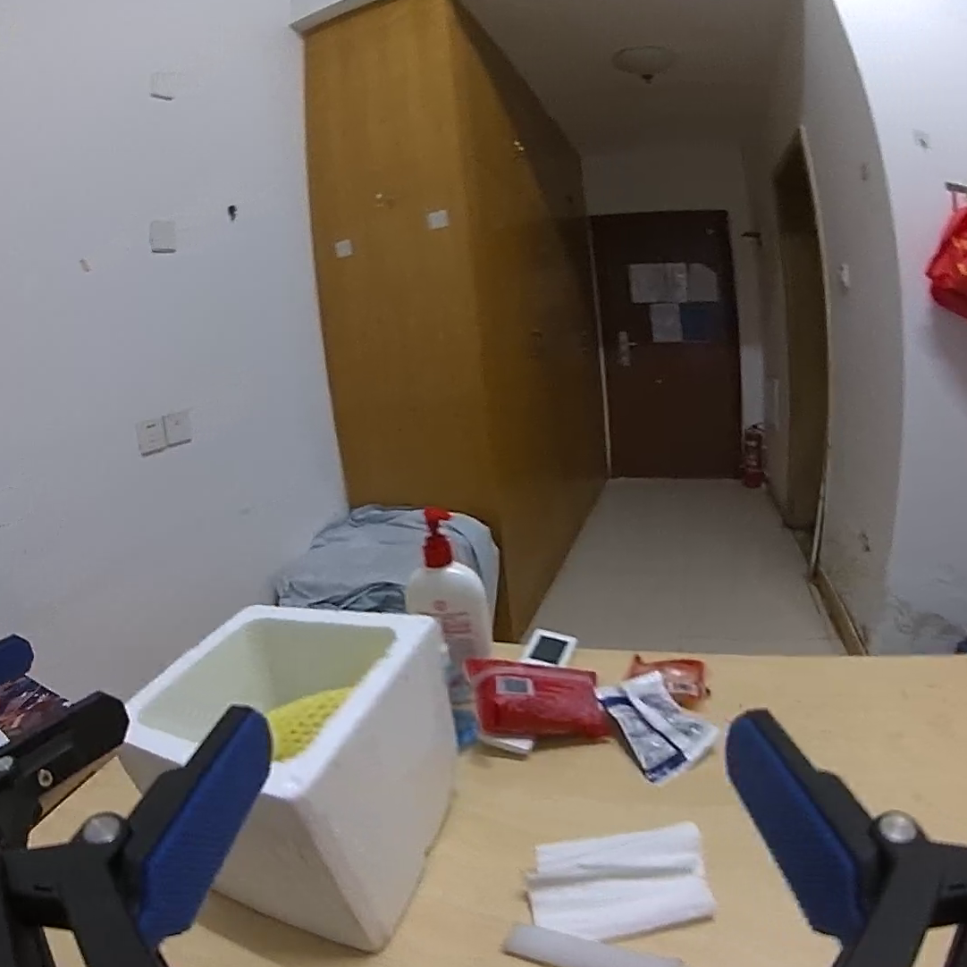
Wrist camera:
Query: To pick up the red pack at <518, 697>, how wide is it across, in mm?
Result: 64 mm
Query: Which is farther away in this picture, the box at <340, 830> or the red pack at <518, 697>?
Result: The red pack
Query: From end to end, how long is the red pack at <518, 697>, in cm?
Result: 10.8 cm
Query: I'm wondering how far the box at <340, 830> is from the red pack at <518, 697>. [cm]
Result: 22.6 cm
